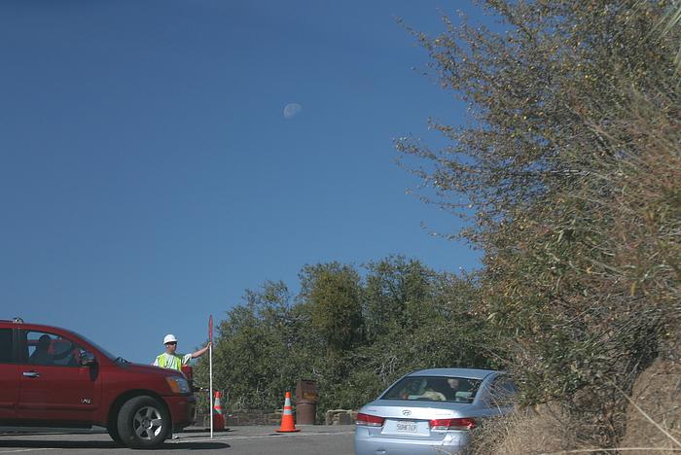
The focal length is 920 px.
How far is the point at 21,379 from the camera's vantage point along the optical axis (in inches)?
528

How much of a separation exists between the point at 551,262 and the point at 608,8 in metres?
6.61

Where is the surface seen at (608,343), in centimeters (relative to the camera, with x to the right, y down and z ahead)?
(243, 106, 836)

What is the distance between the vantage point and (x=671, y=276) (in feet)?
22.0

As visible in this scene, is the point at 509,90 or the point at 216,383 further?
the point at 216,383

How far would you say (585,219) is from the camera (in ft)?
26.7

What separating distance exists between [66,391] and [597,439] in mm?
8116

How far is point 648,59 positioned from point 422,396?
209 inches

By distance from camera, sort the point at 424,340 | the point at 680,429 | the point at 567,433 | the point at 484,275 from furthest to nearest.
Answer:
the point at 424,340 → the point at 484,275 → the point at 567,433 → the point at 680,429

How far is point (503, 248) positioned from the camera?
11.7 meters

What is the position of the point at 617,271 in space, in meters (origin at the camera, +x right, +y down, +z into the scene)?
(2.14, 0.34, 7.11)

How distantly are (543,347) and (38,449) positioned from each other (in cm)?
833

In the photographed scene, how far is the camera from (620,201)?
6.99 meters

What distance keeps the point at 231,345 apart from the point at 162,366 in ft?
95.7

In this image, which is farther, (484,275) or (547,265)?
(484,275)

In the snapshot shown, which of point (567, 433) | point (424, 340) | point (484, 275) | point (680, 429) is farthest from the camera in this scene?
point (424, 340)

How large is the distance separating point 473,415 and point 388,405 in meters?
1.09

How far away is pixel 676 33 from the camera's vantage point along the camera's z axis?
36.7 ft

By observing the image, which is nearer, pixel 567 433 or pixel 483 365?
pixel 567 433

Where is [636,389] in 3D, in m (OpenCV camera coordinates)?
(2.71, 1.48, 8.41)

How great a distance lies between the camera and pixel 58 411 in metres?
13.5

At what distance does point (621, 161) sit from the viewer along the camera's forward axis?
24.9 feet

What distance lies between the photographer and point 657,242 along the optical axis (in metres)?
6.26
